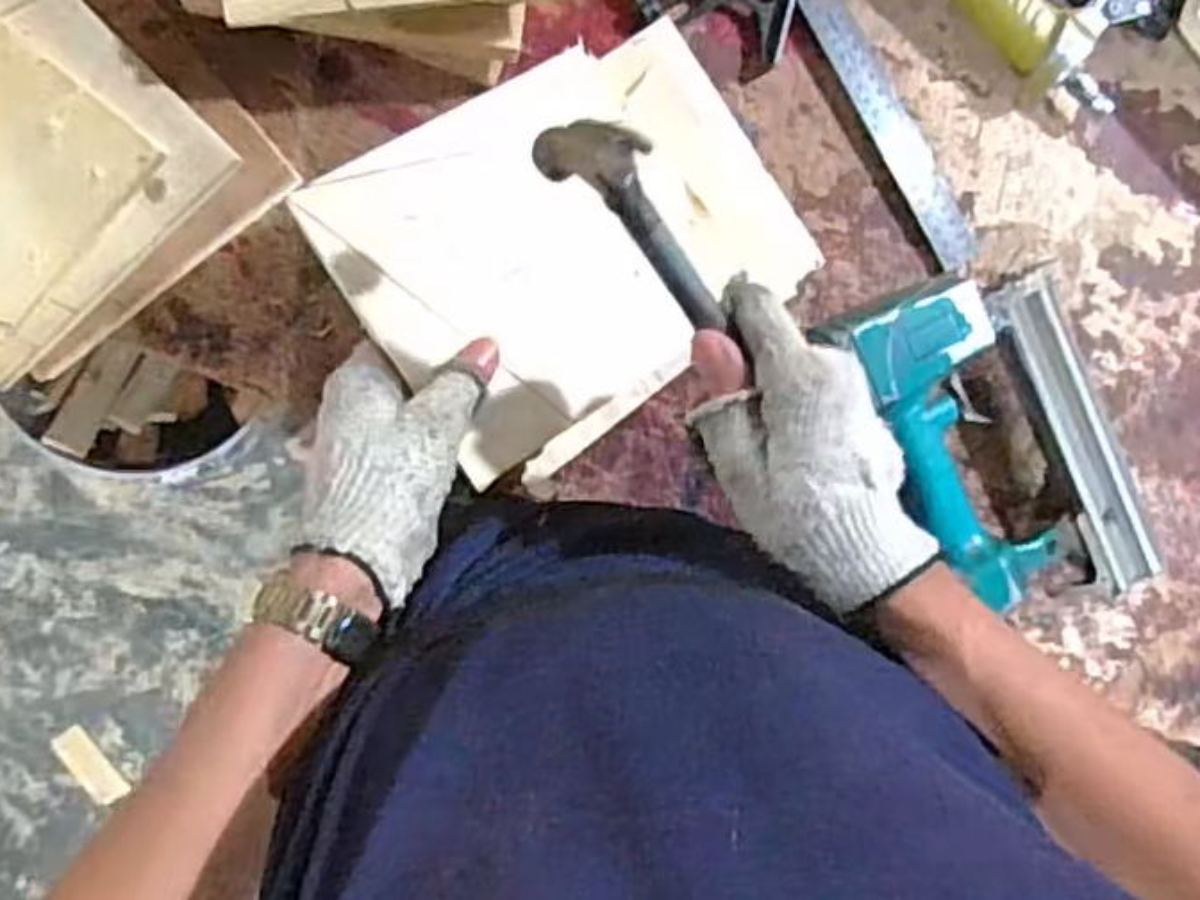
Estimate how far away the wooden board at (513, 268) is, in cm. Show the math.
Edges: (429, 121), (592, 445)
Physical span ≈ 18.9 cm
Span in the image = sqrt((592 - 429)^2 + (445 - 121)^2) = 363 px
Focal length ≈ 1030 px
Distance = focal length * physical span / span in the image = 1030 * 18.9 / 363 = 53.6 cm
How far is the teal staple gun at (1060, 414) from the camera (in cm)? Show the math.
Edges: (899, 291), (1024, 598)
Physical span ≈ 19.9 cm
Span in the image = sqrt((1024 - 899)^2 + (598 - 291)^2) = 331 px
Distance = focal length * physical span / span in the image = 1030 * 19.9 / 331 = 61.9 cm
